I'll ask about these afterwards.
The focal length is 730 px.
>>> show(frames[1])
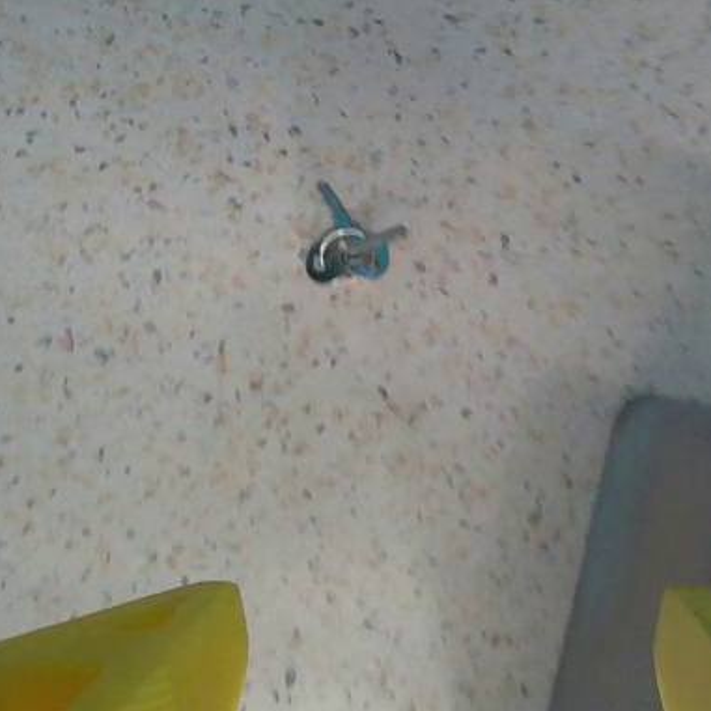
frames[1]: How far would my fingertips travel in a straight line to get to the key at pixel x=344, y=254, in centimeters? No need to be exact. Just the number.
13

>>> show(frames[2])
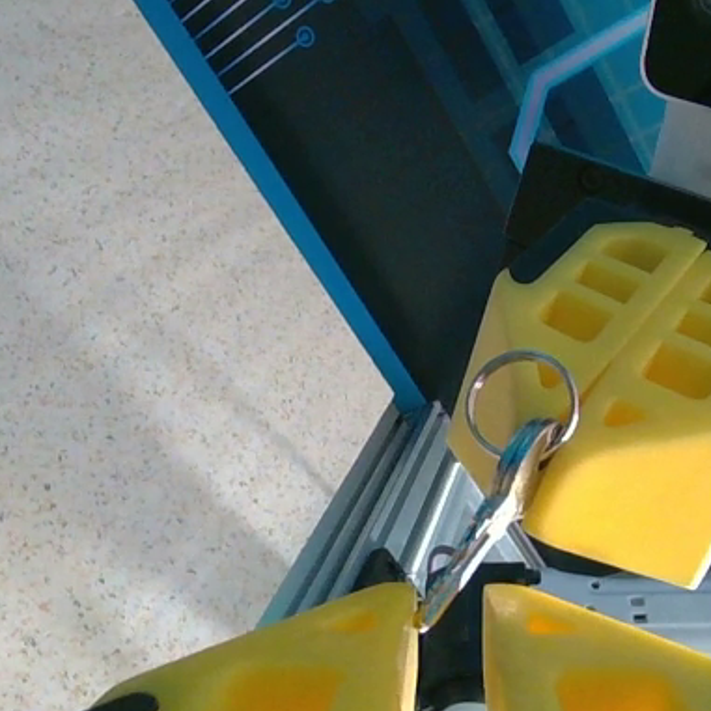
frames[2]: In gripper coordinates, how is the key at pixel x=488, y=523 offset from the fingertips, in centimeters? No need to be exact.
0 right, 1 up and 1 forward

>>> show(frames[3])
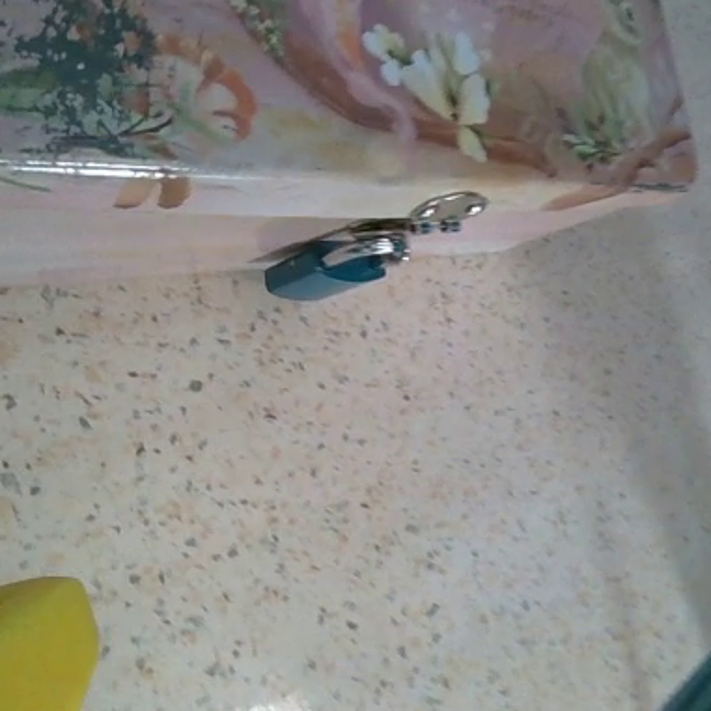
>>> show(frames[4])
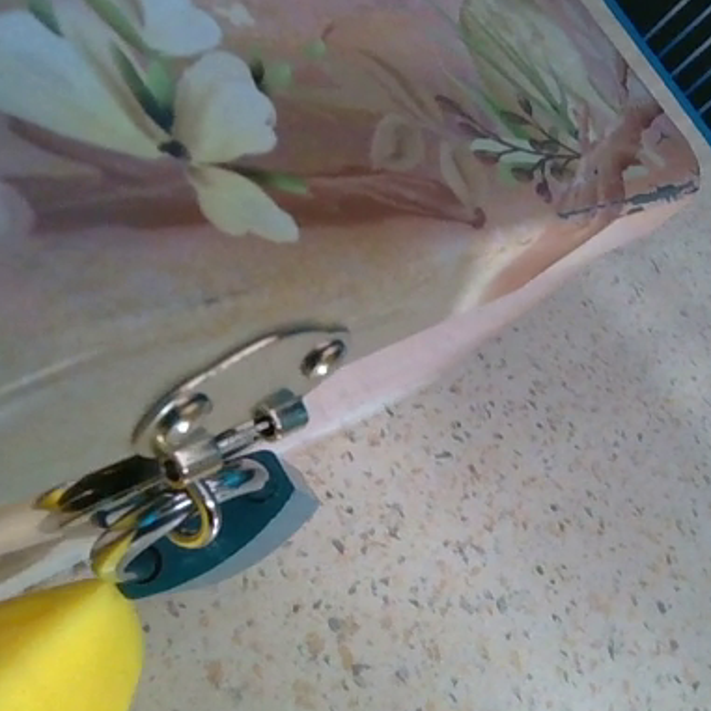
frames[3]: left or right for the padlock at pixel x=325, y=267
left

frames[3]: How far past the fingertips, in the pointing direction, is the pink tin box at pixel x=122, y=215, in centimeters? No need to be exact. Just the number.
5

